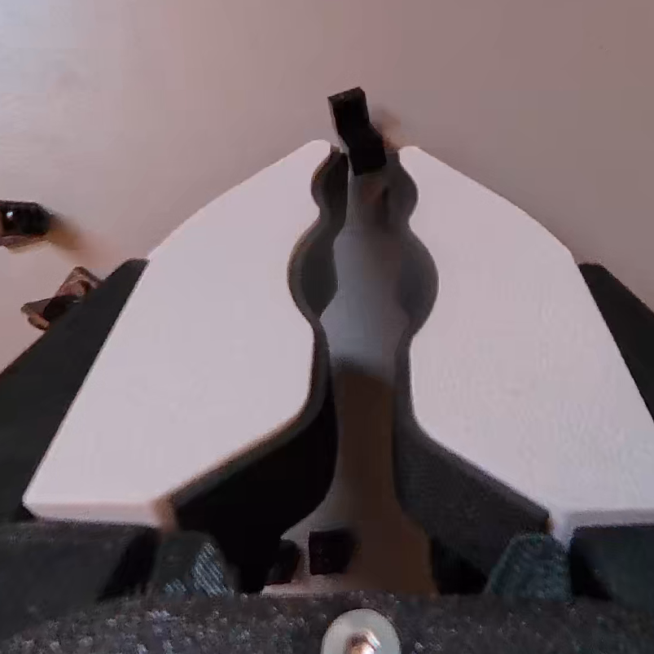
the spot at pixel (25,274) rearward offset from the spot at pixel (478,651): 10 cm.
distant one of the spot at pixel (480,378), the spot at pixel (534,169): The spot at pixel (534,169).
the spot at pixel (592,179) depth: 14 cm.
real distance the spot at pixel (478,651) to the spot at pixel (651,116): 13 cm.
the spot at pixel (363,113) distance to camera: 14 cm.
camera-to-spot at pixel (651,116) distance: 14 cm.
